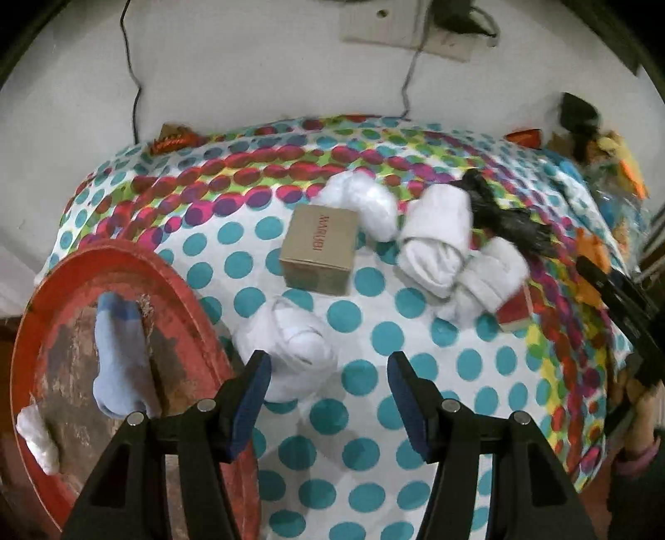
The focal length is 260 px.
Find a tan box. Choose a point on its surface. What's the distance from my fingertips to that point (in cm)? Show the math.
Where the fingertips would meet: at (327, 353), depth ≈ 13.1 cm
Tan box: at (317, 252), depth ≈ 14.9 cm
Ahead = object depth - fingertip depth = 14.9 - 13.1 = 1.8 cm
Right of the fingertips ≈ -0.6 cm
Down from the fingertips ≈ -5.5 cm
Total distance = sqrt(ahead^2 + right^2 + down^2) = sqrt(1.8^2 + (-0.6)^2 + (-5.5)^2) = 5.8 cm
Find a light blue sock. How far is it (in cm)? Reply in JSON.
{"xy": [123, 387], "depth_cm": 11.1}
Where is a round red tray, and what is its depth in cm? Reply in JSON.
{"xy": [185, 370], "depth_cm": 15.5}
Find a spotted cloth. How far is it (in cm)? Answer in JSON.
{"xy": [225, 195], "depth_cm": 22.4}
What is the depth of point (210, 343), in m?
0.128
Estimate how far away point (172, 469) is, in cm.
12.2
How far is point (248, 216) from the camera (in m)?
0.213
